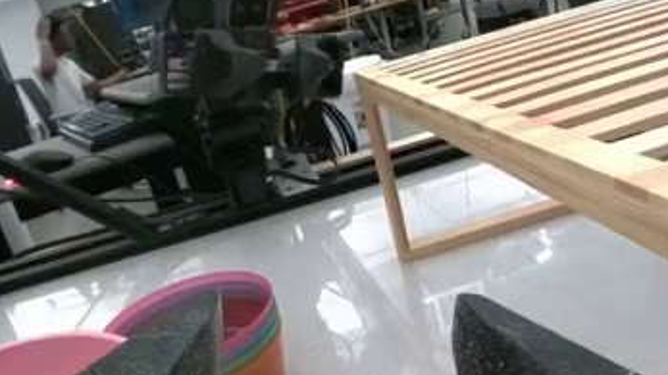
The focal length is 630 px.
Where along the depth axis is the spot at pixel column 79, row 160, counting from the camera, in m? 1.500 metres, roughly.
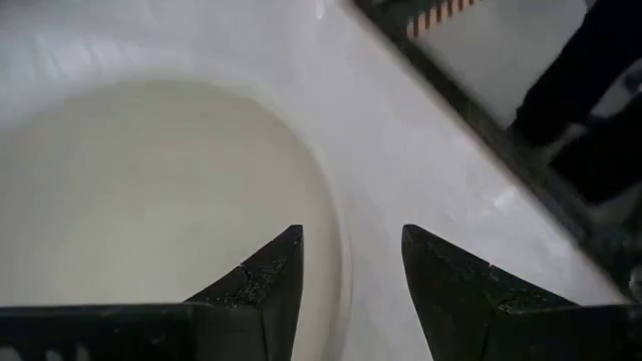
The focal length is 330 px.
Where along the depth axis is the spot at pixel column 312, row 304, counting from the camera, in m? 0.159 metres, roughly.
